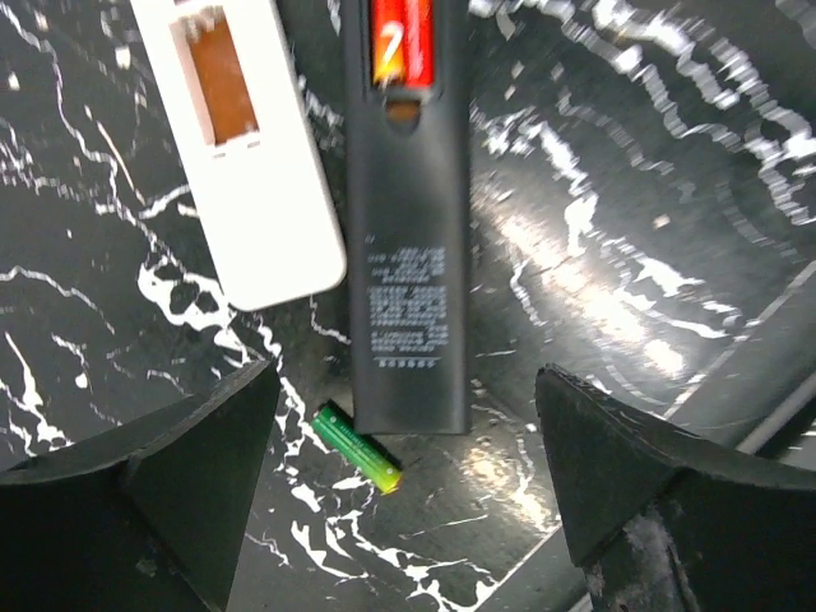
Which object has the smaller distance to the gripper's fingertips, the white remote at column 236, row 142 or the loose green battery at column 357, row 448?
the loose green battery

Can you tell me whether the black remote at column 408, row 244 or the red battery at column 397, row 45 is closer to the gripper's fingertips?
the black remote

